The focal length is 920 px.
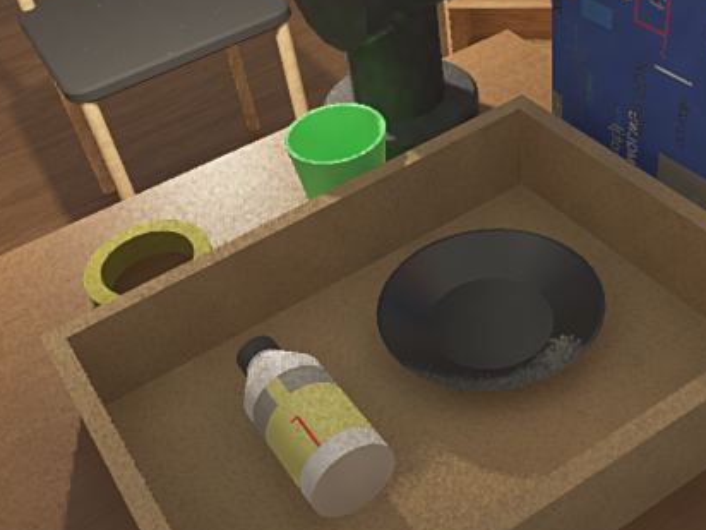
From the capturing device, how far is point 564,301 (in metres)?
0.645

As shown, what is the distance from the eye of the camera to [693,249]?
0.603m

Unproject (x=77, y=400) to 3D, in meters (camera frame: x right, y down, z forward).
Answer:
(-0.168, 0.083, 0.563)

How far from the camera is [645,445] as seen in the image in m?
0.479

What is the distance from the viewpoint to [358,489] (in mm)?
546

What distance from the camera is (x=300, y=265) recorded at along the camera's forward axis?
26.83 inches

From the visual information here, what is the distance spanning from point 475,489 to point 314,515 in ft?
0.328

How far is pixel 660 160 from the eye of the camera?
2.180ft

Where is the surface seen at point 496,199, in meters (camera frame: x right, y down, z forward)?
(0.116, -0.053, 0.752)

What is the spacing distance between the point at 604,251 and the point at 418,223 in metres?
0.142

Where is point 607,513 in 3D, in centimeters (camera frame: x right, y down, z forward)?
(14.1, 13.8, 50.1)

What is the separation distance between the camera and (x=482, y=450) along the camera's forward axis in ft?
1.884

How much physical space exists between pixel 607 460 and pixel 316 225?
0.285m

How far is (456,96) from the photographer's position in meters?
0.812

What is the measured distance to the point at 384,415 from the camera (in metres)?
0.607
